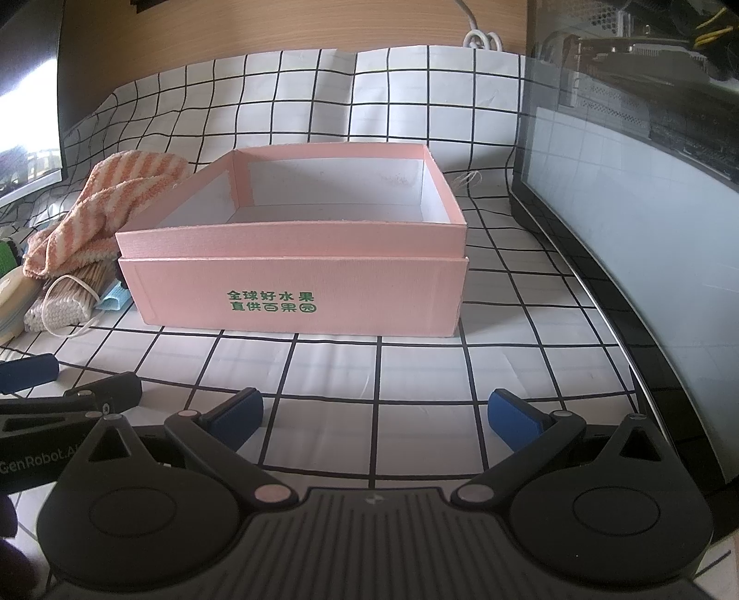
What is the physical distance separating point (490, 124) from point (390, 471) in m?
0.33

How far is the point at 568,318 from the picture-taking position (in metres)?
0.22

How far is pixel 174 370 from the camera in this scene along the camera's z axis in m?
0.17

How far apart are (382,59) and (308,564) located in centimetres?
38.9

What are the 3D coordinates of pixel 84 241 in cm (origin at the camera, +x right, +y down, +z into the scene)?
(-25.3, -5.3, 21.4)

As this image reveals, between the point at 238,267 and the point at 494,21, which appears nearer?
the point at 238,267

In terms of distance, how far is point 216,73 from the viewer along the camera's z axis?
32.5 centimetres

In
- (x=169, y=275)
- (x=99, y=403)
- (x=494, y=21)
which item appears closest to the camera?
(x=99, y=403)

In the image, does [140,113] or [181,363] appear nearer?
[181,363]

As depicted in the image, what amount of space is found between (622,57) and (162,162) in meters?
0.40

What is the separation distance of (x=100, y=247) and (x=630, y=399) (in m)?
0.41

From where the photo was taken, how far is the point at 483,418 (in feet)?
0.51

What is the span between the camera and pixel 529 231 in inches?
12.52

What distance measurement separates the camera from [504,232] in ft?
1.01

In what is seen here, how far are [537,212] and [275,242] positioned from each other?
237 mm

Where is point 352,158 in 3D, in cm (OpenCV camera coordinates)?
(-2.4, -13.9, 31.2)

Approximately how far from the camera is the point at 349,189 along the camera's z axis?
0.33 metres

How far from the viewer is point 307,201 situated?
34.2 cm

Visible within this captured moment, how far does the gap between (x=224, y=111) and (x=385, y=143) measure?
21.3 centimetres

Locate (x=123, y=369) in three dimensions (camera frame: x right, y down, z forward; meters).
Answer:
(-0.154, 0.041, 0.165)

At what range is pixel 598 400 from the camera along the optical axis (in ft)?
0.53

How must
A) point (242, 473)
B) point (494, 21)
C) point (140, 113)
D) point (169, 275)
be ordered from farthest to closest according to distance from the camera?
point (140, 113) > point (494, 21) > point (169, 275) > point (242, 473)

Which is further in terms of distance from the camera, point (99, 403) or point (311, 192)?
point (311, 192)
